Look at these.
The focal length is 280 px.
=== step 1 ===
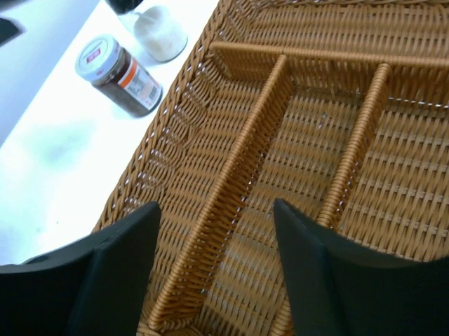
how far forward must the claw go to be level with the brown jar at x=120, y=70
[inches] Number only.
8.6
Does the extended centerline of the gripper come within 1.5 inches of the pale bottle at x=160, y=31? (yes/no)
no
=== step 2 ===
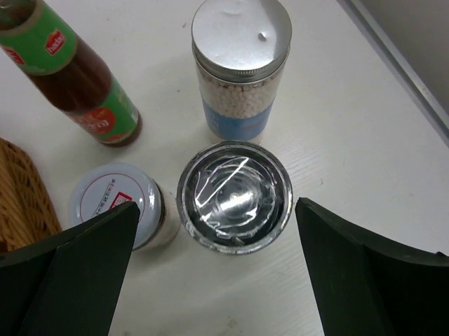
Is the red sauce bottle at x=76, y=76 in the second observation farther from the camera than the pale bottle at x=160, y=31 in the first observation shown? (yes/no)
no
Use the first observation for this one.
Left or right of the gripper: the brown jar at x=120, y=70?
left
